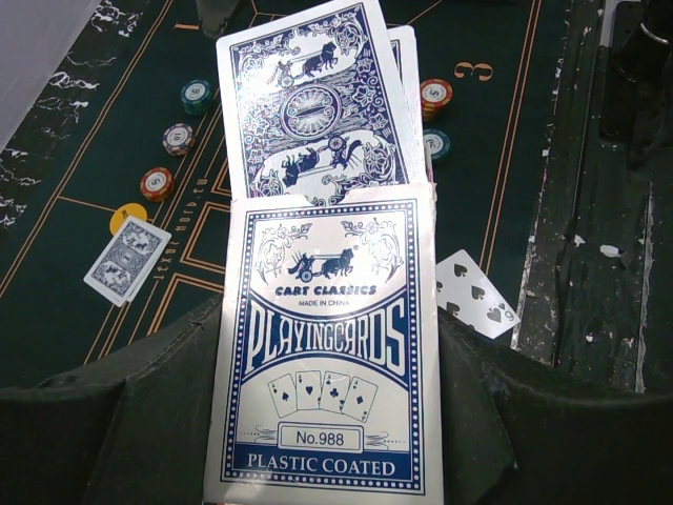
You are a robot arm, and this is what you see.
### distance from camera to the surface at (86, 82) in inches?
About 23.5 inches.

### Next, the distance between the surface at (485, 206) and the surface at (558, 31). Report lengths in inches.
About 10.4 inches.

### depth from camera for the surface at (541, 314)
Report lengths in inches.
About 15.3 inches.

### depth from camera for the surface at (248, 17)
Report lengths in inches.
About 23.4 inches.

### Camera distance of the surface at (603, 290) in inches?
About 15.2 inches.

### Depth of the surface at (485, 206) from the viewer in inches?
About 17.0 inches.

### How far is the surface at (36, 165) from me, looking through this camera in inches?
About 21.7 inches.

